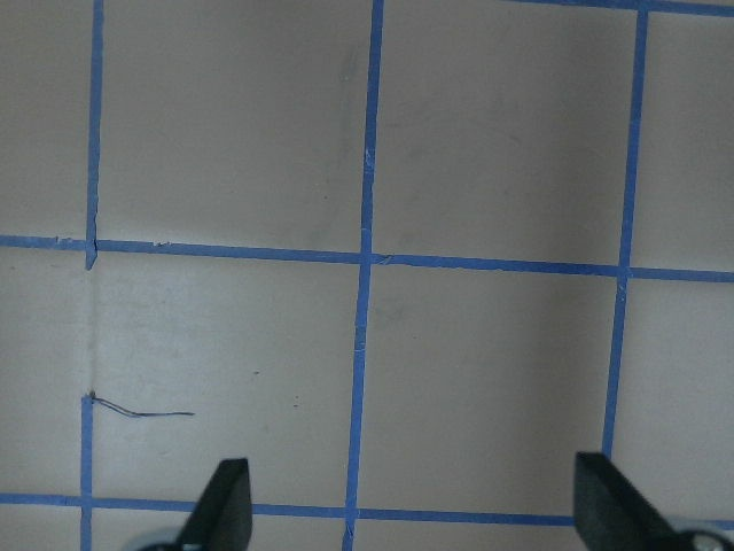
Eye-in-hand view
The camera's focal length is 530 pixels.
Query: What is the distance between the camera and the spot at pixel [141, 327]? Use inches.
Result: 19.1 inches, roughly.
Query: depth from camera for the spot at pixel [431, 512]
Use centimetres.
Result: That's 50.5 centimetres.
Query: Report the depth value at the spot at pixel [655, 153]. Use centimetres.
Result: That's 48.5 centimetres.
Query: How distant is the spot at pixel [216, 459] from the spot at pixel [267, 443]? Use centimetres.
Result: ~5.0 centimetres
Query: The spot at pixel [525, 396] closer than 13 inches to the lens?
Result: No.
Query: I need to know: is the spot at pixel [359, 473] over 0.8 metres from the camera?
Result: No.
